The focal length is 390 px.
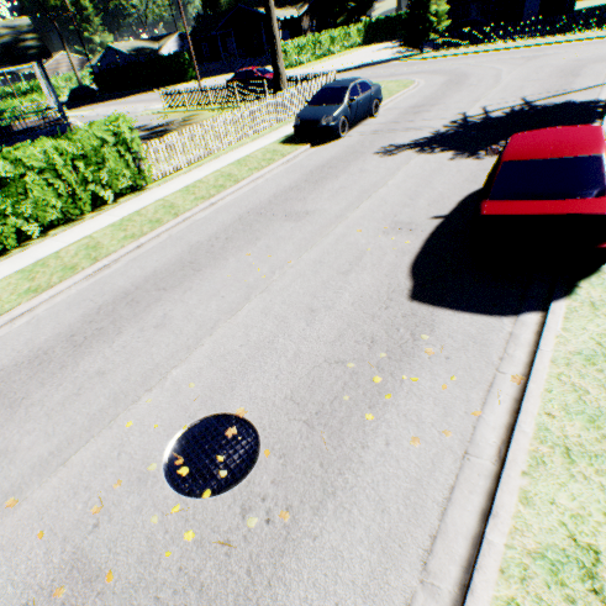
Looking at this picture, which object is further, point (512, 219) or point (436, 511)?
point (512, 219)

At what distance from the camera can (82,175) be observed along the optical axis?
1223 centimetres

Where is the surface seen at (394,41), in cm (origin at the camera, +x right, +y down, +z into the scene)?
(1132, -3264, 5278)

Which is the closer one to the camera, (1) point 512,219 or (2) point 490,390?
(2) point 490,390

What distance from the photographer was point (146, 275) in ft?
27.9

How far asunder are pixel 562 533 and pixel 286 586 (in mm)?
2347

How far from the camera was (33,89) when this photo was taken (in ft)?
220

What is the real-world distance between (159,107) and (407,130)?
83.4ft

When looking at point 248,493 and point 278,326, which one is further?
point 278,326

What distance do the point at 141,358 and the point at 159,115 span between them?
29255 millimetres

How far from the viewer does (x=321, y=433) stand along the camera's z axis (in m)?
4.50

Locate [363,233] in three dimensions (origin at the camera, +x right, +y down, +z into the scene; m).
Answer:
(1.28, -1.45, 8.66)

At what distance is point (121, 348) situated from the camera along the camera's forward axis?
6.39 meters

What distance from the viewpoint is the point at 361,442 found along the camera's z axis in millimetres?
4339

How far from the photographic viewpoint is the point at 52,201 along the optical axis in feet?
37.7

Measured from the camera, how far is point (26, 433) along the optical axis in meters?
5.07

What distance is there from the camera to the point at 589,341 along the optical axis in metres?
5.04

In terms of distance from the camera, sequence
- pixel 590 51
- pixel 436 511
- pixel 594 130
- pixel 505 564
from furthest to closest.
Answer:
pixel 590 51 → pixel 594 130 → pixel 436 511 → pixel 505 564

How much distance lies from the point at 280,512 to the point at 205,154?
15.4 m

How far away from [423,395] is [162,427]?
10.8 feet

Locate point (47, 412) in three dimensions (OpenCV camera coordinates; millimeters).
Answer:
(-3632, 1568, 5350)

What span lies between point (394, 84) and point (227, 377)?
23.7m

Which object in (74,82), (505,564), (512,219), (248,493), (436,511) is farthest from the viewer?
(74,82)
